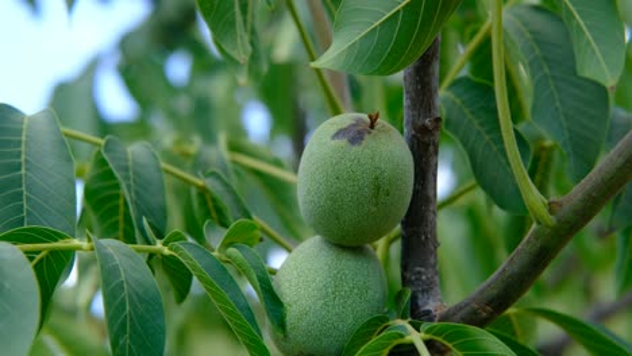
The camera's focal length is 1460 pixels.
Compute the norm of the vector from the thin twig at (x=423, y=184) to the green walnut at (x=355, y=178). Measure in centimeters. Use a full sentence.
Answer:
The distance separating the thin twig at (x=423, y=184) and the green walnut at (x=355, y=178) is roughly 3.3 cm.
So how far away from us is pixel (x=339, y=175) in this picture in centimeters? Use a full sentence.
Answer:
Pixel (x=339, y=175) is at a depth of 53.8 cm.
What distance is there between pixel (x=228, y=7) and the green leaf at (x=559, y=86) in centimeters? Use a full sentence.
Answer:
distance from pixel (x=228, y=7) to the green leaf at (x=559, y=86) is roughly 14.4 cm
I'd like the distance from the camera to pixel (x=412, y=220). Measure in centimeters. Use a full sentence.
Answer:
From the look of it, pixel (x=412, y=220) is 56.4 cm from the camera.
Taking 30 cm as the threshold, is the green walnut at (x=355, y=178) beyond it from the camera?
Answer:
Yes
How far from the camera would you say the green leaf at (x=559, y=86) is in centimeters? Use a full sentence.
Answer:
From the look of it, the green leaf at (x=559, y=86) is 60.5 cm from the camera.
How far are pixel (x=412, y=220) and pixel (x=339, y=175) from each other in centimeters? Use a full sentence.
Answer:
The direct distance between pixel (x=412, y=220) and pixel (x=339, y=175) works out to 4.2 cm.
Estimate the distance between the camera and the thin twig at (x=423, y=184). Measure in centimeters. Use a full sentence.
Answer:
From the viewpoint of this photo, the thin twig at (x=423, y=184) is 55.8 cm away.
